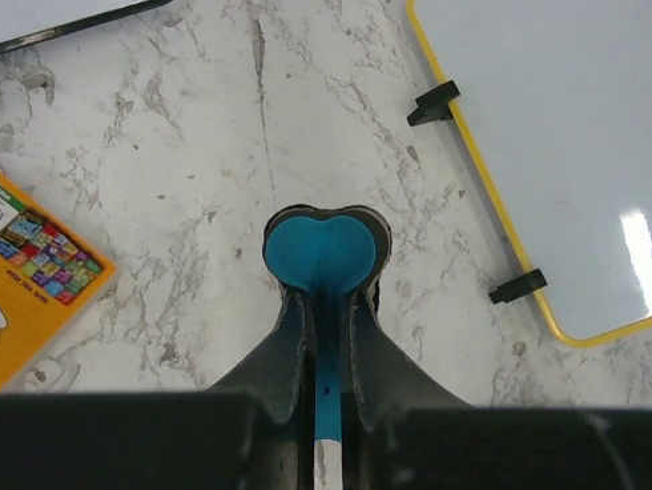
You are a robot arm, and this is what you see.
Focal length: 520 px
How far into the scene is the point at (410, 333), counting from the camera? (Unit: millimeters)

roughly 352 millimeters

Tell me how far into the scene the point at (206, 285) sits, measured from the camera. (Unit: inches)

roughly 12.7 inches

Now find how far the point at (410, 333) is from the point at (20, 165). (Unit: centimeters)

roughly 26.5 centimeters

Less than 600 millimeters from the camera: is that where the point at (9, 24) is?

yep

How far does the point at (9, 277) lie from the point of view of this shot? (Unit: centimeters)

roughly 27.3 centimeters

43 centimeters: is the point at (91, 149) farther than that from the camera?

nope

